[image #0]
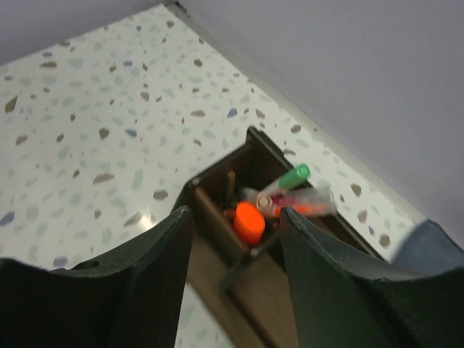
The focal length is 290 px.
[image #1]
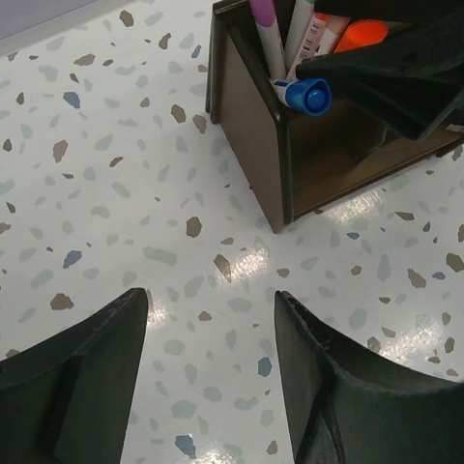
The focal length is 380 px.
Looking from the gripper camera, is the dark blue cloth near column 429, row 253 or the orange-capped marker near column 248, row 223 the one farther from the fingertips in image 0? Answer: The dark blue cloth.
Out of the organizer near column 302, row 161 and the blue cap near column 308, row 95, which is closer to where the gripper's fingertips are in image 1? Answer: The blue cap.
